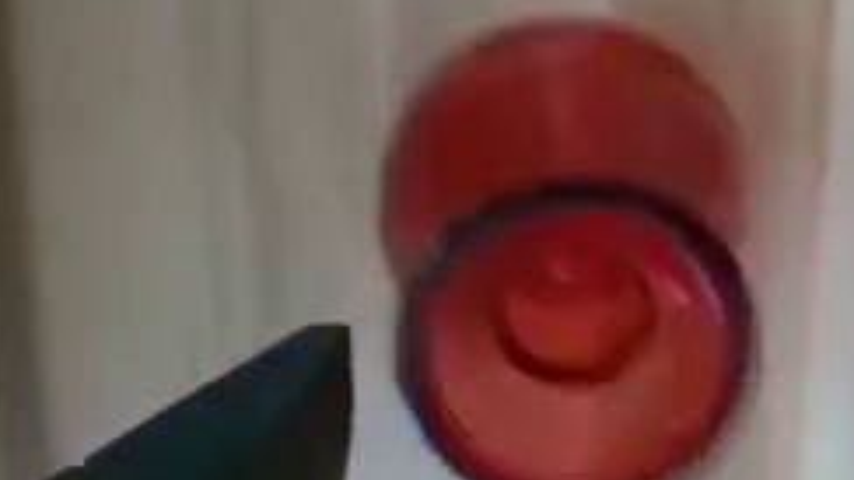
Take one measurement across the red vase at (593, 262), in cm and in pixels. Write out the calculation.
True span ≈ 4.0 cm
Edges: (396, 275), (731, 253)
Span in the image = √((731 - 396)² + (275 - 253)²) = 336 px
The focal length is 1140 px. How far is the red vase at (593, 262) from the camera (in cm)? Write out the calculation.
Distance = focal length · true span / span in the image = 1140 · 4.0 / 336 = 13.6 cm
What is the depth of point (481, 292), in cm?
13.8
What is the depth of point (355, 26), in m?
0.23
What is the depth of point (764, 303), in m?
0.24
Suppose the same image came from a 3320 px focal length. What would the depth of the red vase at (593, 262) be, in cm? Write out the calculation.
Distance = focal length · true span / span in the image = 3320 · 4.0 / 336 = 39.5 cm
